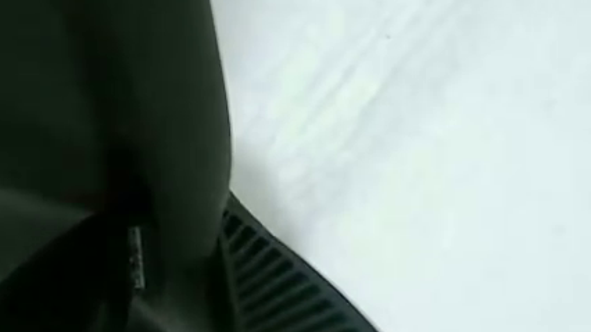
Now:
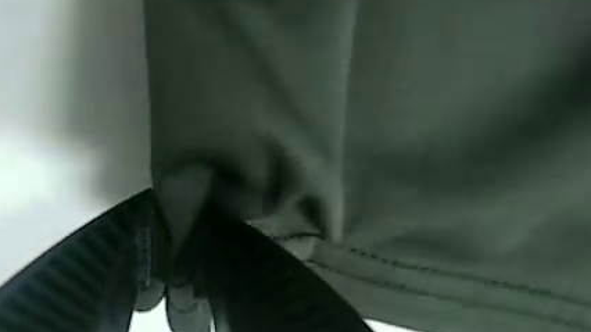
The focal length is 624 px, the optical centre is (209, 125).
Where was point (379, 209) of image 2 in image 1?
out of view
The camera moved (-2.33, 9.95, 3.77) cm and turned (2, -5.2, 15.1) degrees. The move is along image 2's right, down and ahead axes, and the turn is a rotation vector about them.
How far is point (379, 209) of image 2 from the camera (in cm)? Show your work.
Match in image 1: out of view, so can't triangulate
Depth by eye ≈ 13.8 cm
